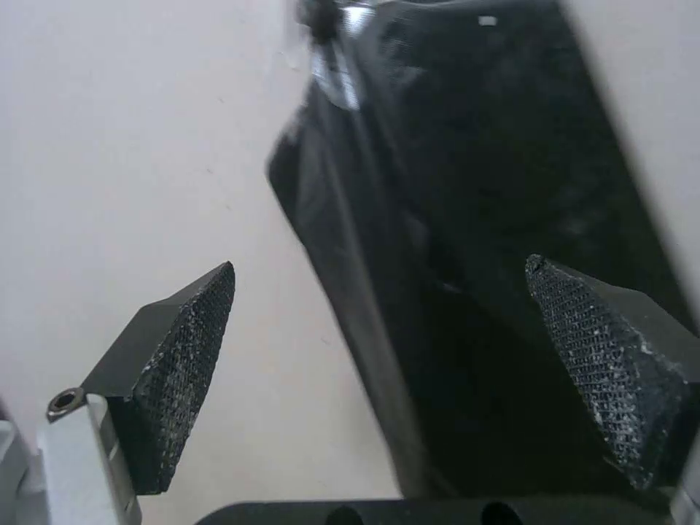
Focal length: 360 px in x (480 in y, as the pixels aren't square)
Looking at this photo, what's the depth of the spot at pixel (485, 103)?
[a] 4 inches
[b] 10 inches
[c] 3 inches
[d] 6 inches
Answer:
b
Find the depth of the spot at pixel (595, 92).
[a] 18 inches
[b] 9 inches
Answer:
b
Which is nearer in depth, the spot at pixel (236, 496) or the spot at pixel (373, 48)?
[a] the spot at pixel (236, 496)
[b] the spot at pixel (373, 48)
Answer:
b
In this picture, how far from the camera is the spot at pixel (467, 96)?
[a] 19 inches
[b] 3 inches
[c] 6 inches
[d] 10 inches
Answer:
d
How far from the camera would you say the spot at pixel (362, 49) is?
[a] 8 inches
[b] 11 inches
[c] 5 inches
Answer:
b
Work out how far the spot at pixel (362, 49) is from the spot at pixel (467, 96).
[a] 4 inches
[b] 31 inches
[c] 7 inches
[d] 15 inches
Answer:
a
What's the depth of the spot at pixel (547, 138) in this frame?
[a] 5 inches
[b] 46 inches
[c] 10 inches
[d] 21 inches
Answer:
c
